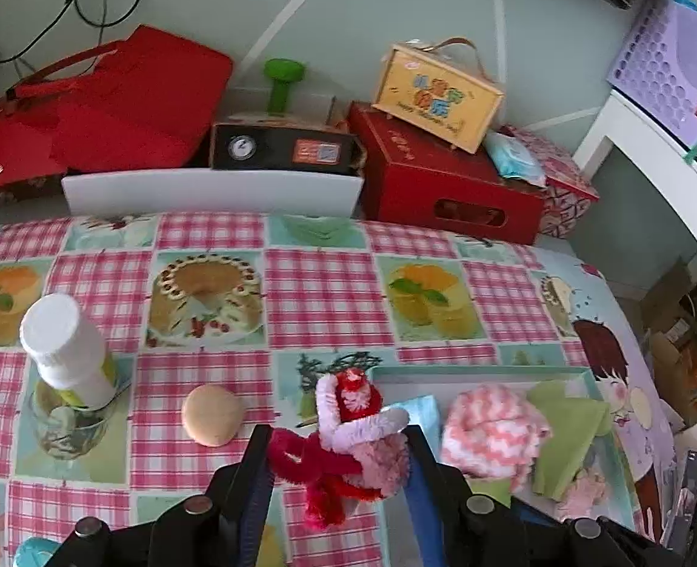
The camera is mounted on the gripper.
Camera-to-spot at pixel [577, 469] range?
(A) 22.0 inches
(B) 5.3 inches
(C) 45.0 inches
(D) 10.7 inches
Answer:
(D)
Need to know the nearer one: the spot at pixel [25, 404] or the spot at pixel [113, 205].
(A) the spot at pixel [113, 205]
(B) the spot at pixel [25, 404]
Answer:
(B)
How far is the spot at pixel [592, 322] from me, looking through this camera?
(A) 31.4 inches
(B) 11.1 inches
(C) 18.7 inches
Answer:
(C)
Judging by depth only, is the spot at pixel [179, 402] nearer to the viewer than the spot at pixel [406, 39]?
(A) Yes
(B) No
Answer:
(A)
